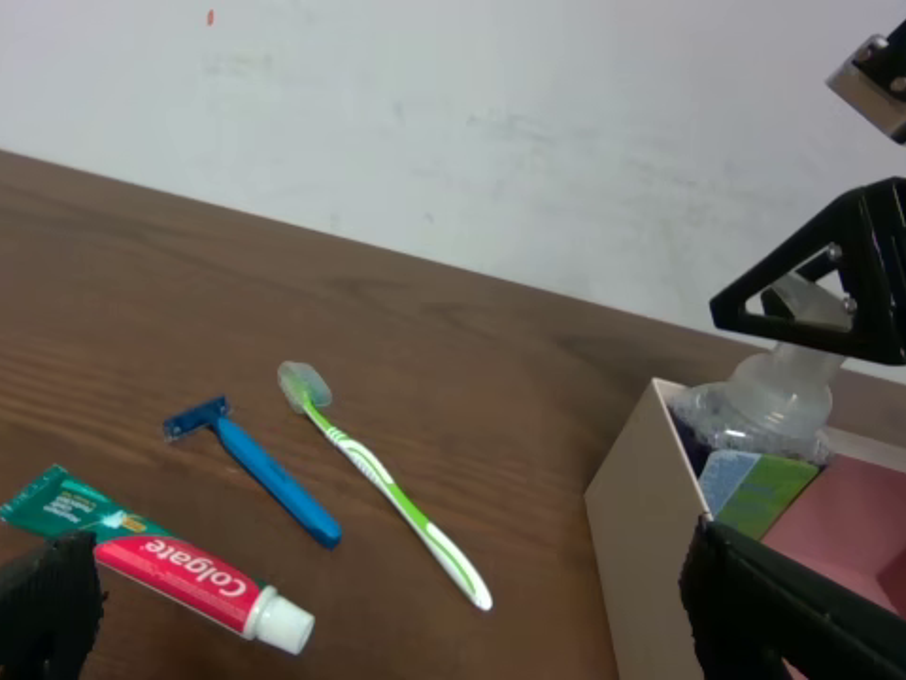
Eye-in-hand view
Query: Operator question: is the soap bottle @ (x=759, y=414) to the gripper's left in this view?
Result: No.
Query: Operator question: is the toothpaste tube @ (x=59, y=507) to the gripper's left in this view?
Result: Yes.
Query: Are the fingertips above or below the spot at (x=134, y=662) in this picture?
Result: In the picture, the fingertips are above the spot at (x=134, y=662).
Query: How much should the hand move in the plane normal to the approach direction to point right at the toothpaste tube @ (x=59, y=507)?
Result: The sideways and vertical offset from the gripper's axis to the toothpaste tube @ (x=59, y=507) is 14.4 centimeters left and 11.5 centimeters down.
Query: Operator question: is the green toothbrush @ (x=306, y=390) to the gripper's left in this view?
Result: Yes.
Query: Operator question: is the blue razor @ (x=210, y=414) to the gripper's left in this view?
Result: Yes.
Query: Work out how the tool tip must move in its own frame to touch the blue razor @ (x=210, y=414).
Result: Measured from the fingertips in the gripper's own frame, the blue razor @ (x=210, y=414) lies 9.6 centimeters left, 11.7 centimeters down and 22.2 centimeters forward.
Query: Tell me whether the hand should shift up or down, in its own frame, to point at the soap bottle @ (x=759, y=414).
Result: In the gripper's own frame, pointing straight at the soap bottle @ (x=759, y=414) requires the gripper to move down.
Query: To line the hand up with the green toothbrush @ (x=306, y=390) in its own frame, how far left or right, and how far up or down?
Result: The gripper should go 4.6 centimeters left and 12.3 centimeters down.
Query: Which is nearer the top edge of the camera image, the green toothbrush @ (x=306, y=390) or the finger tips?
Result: The green toothbrush @ (x=306, y=390) is closer to the top edge than the finger tips.
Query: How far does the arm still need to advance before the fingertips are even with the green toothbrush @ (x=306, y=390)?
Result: Still 25.9 centimeters.
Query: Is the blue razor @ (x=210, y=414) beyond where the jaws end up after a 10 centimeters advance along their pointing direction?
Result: Yes.
